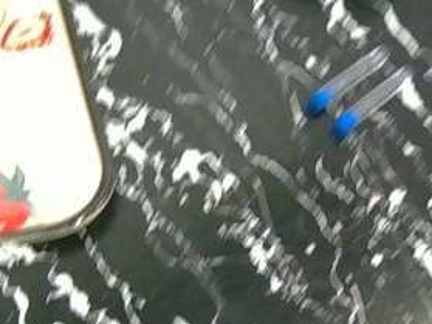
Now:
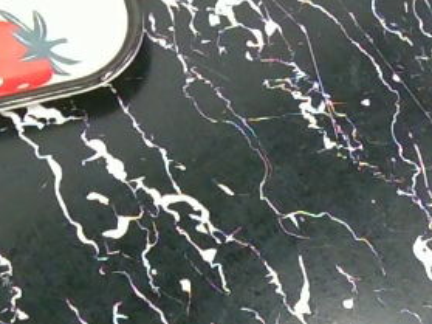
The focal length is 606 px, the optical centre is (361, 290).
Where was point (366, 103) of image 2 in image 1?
[310, 249]
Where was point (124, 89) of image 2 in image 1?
[94, 231]
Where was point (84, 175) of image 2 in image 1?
[48, 309]
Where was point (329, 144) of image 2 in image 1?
[275, 286]
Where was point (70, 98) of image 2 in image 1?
[42, 239]
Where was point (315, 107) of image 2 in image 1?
[265, 251]
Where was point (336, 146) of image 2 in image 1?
[282, 287]
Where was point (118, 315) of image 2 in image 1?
out of view
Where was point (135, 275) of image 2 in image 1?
out of view
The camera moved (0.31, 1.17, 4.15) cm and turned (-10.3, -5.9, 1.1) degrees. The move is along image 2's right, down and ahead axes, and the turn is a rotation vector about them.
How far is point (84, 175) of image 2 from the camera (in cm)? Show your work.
In image 1: (48, 309)
Lens distortion: small
Without the rotation = (48, 309) rotated by (10.3, 5.9, -1.1) degrees = (120, 206)
Shift in x = 120 - 84 = 36 px
Pixels from centre = 120 - 361 = -241 px
Depth = (focal length · move right - pixels from centre · move ahead) / shift = (606 · 0.31 - (-241) · 4.15) / 36 = (187.86 - (-1000.15)) / 36 = 1188.01 / 36 = 33.0 cm
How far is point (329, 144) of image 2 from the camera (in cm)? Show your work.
In image 1: (275, 286)
Lens distortion: small
Without the rotation = (275, 286) rotated by (10.3, 5.9, -1.1) degrees = (336, 177)
Shift in y = 177 - 144 = 33 px
Pixels from centre = 177 - 290 = -113 px
Depth = (focal length · move down - pixels from centre · move ahead) / shift = (606 · 1.17 - (-113) · 4.15) / 33 = (709.02 - (-468.95)) / 33 = 1177.97 / 33 = 35.7 cm
